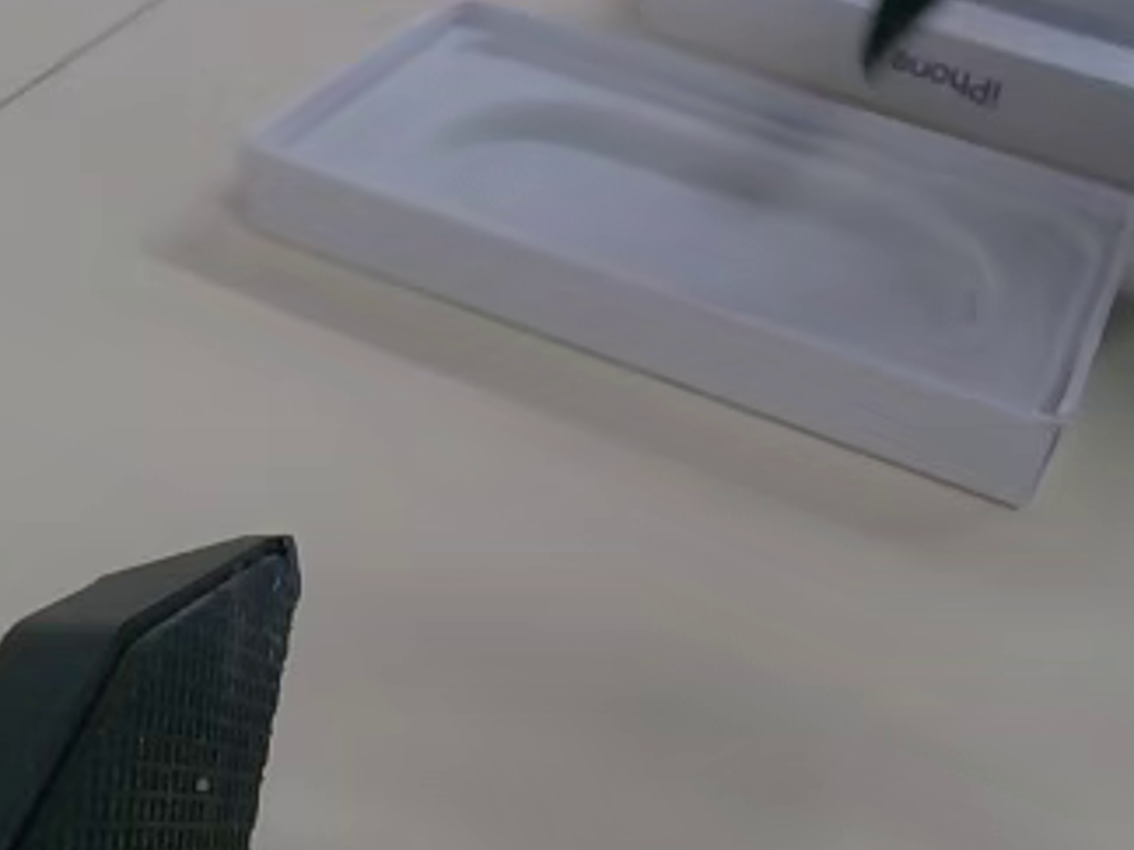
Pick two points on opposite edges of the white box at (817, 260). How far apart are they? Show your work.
True span ~ 17.8 cm
Opposite edges: (326, 86), (1088, 356)
Span in the image = sqrt((1088 - 326)**2 + (356 - 86)**2) = 808 px
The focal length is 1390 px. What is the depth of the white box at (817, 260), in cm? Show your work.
Distance = focal length * true span / span in the image = 1390 * 17.8 / 808 = 30.6 cm
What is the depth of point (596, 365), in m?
0.26
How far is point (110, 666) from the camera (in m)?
0.07
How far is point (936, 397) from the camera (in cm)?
24.0
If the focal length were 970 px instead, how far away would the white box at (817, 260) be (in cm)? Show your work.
Distance = focal length * true span / span in the image = 970 * 17.8 / 808 = 21.4 cm
